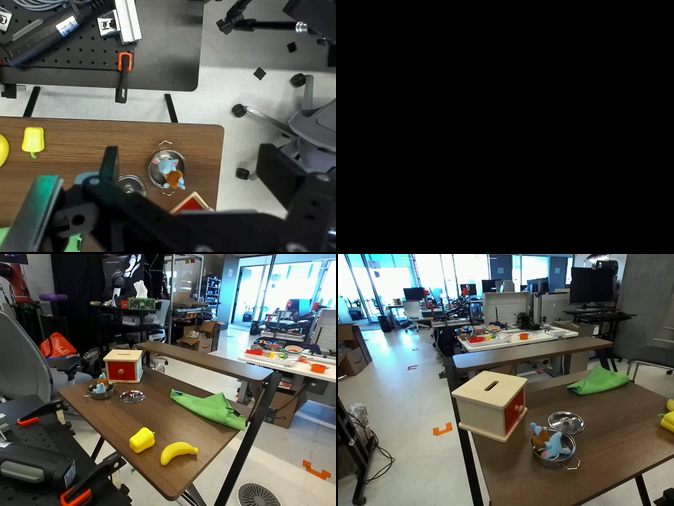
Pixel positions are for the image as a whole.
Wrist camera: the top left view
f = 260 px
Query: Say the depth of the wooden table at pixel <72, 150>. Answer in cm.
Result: Estimated at 62.3 centimeters.
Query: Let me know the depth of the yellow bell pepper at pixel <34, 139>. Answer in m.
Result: Approximately 0.581 meters.
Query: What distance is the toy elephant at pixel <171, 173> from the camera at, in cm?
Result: Maybe 66.3 centimeters.
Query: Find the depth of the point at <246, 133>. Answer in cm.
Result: I'd say 156.1 centimeters.
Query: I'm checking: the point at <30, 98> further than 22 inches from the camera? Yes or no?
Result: yes
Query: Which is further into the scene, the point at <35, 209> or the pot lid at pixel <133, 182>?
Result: The pot lid at pixel <133, 182> is further away.
